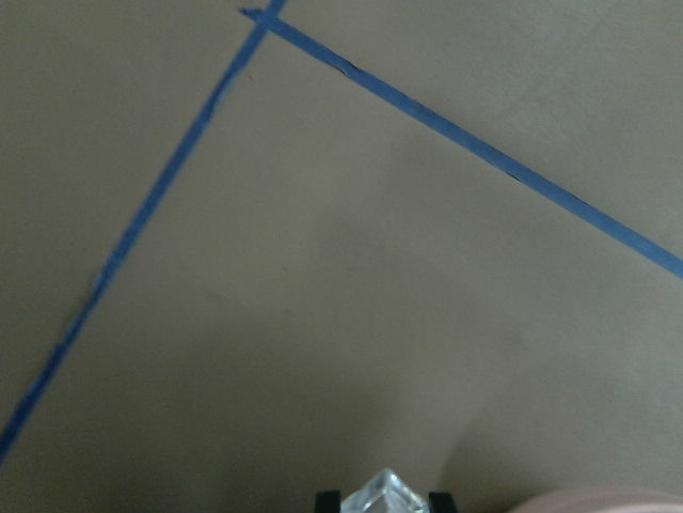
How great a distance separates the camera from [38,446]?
325mm

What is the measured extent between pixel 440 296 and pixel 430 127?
0.358ft

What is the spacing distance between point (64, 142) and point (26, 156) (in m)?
0.028

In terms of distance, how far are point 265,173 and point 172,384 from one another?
0.494 feet

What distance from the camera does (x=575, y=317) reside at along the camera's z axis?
0.311 meters

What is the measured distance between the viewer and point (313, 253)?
0.321m

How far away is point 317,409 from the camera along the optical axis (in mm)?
317

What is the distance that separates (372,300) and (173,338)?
133mm

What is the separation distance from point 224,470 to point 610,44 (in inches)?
14.58

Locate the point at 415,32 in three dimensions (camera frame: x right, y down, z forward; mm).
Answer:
(48, -145, 323)

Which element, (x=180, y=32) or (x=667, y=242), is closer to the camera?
(x=667, y=242)

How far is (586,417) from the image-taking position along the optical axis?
1.010 feet

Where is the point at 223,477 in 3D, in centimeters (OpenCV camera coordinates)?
(-7.7, 14.3, 31.9)

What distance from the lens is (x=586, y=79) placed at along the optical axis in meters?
0.316

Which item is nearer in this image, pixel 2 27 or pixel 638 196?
pixel 638 196

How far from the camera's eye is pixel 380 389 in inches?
12.41

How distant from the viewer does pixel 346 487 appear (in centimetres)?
31.4

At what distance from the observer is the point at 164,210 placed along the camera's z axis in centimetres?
32.7

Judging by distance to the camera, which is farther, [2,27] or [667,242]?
[2,27]

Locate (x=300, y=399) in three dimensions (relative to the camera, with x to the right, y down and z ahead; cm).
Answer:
(-2.7, 9.3, 31.8)

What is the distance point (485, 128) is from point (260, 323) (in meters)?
0.192
